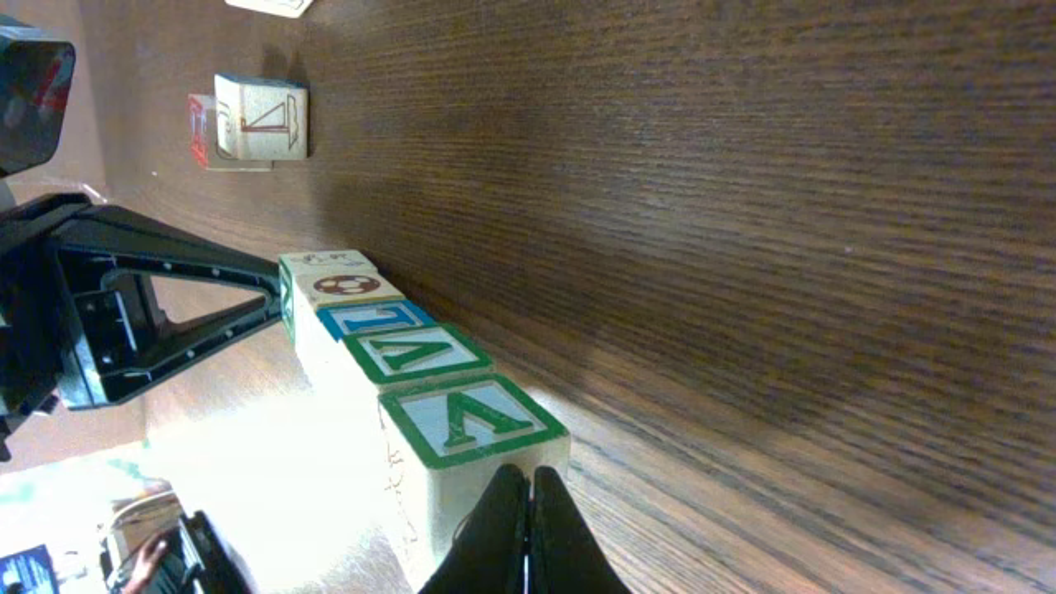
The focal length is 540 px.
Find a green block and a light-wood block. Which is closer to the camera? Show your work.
Green block: pixel (467, 419), depth ≈ 10.7 cm
Light-wood block: pixel (261, 104), depth ≈ 21.9 cm
Depths: 10.7 < 21.9
Answer: green block
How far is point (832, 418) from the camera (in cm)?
9.5
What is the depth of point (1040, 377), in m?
0.074
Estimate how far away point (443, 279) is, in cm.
17.8
